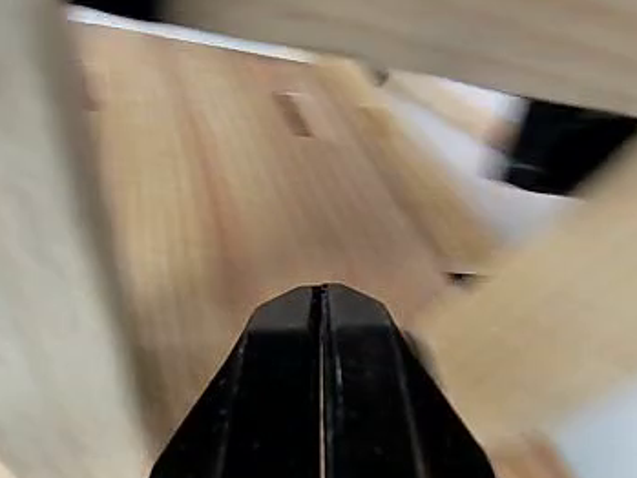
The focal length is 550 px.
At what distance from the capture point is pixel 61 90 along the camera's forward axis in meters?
0.050

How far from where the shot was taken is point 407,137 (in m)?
0.271

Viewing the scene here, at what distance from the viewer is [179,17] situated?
5.0 centimetres

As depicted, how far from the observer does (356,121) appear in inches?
10.52

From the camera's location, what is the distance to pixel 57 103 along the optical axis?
51mm

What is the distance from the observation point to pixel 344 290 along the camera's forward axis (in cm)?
8.5
